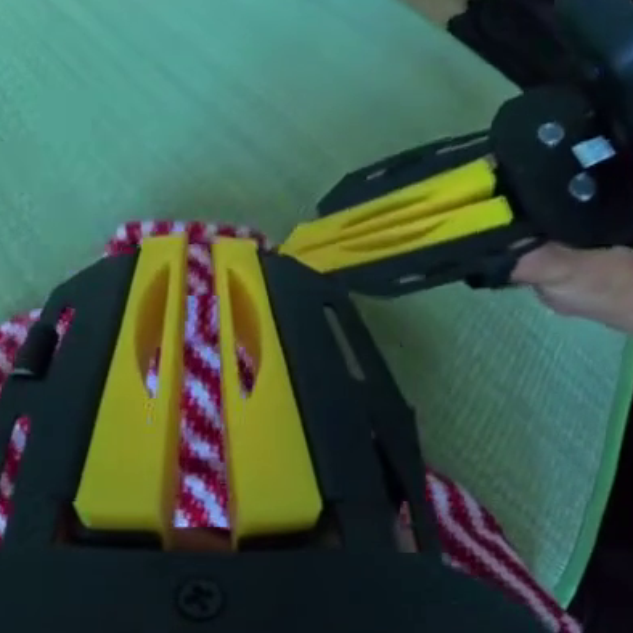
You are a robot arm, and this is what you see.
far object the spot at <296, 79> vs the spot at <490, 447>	the spot at <296, 79>
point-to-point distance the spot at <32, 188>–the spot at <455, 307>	321mm
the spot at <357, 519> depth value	69mm
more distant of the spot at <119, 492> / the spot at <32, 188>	the spot at <32, 188>
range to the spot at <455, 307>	354mm
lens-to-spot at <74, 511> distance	61mm
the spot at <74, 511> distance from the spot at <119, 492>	8mm
